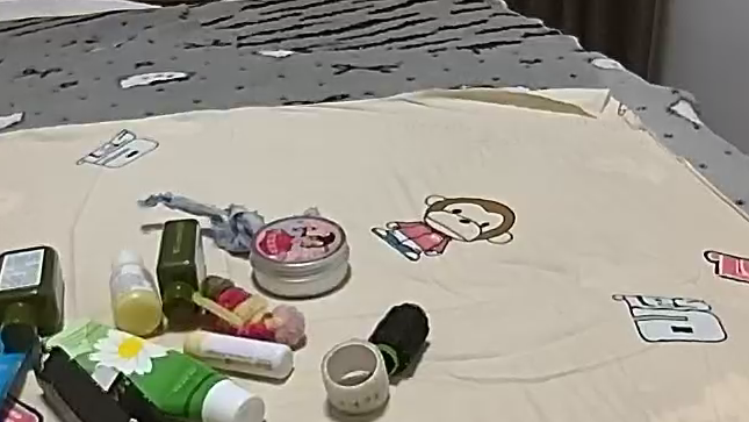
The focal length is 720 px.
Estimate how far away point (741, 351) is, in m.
0.386
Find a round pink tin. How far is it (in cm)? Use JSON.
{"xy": [299, 254], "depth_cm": 47.8}
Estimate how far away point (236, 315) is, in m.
0.433
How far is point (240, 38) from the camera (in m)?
1.136
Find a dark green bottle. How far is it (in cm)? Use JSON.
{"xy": [21, 288], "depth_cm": 43.3}
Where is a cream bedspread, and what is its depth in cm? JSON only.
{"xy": [538, 393], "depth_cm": 37.8}
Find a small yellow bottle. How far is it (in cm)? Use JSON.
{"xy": [136, 292], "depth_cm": 43.9}
